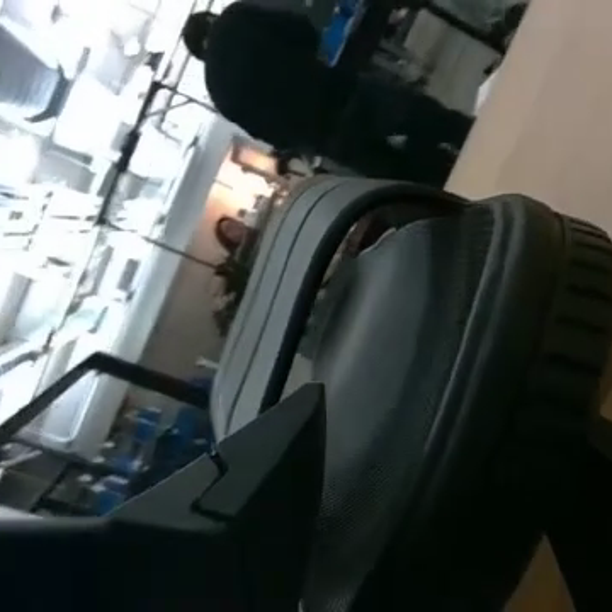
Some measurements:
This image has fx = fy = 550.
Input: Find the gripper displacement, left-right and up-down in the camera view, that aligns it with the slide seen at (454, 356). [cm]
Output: right by 0.2 centimeters / up by 2.0 centimeters
